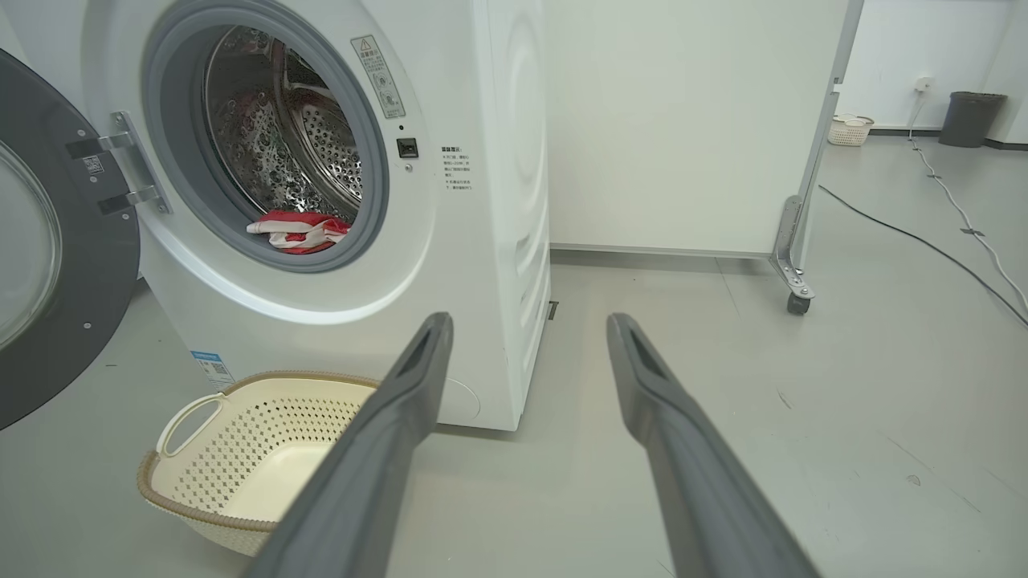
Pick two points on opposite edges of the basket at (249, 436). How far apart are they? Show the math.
Physical size ~ 24.4 cm
Edge pixels: (187, 523), (296, 372)
Apparent size = sqrt((296 - 187)**2 + (523 - 372)**2) = 186 px
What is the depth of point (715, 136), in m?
0.91
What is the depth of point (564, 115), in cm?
96.1
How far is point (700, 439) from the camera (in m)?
0.07
